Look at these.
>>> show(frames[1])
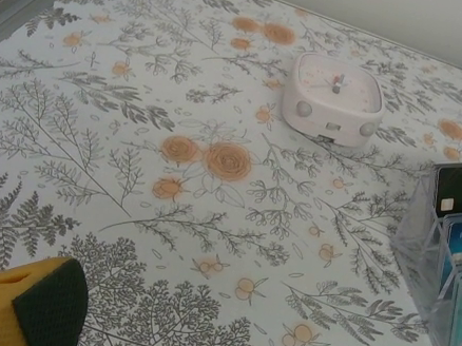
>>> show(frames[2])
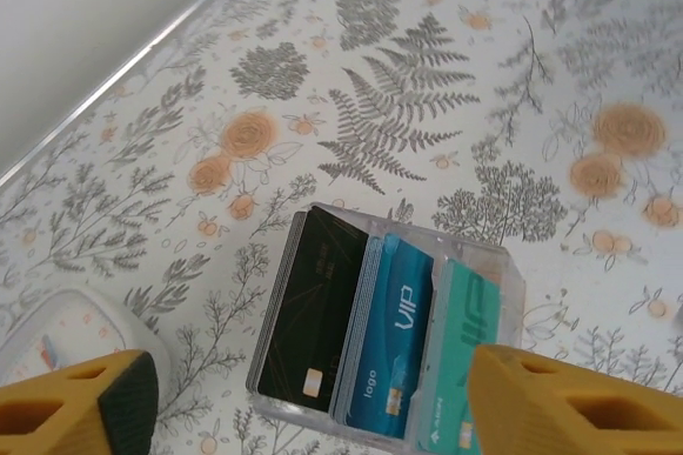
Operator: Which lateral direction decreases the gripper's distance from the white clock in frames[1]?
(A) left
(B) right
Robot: B
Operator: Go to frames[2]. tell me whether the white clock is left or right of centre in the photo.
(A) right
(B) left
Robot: B
